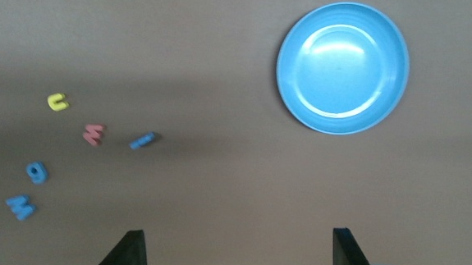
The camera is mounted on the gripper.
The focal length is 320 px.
Prompt: Identify whether the blue plate near (342,67) is left or right of the gripper in the image.
Options: right | left
Response: right

Prompt: Along the gripper's forward direction, how far do the fingertips have left to the blue plate near (342,67)?
Options: 1283 millimeters | 176 millimeters | 661 millimeters | 341 millimeters
Response: 341 millimeters

Prompt: Relative to the claw's center line in the wrist camera, how far up or down is the blue plate near (342,67)?
Options: up 99 millimeters | down 99 millimeters
Response: up 99 millimeters

